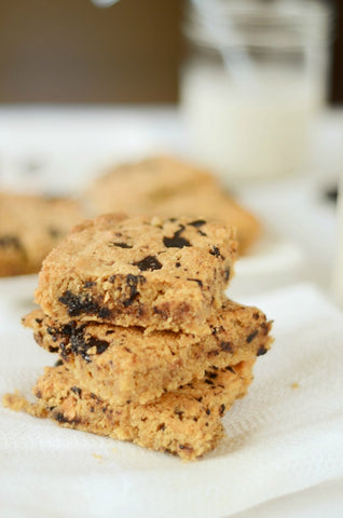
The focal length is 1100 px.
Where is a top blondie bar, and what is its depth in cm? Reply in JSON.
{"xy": [139, 272], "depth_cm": 31.7}
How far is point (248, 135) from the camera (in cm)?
63.1
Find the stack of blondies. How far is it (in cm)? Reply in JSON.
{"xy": [146, 332], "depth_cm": 31.4}
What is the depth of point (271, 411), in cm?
33.8
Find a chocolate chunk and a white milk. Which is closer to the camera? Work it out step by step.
Chocolate chunk: at (82, 305), depth ≈ 31.7 cm
White milk: at (249, 122), depth ≈ 62.5 cm
Compare the depths: 31.7 < 62.5
Answer: chocolate chunk
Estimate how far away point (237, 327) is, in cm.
32.9
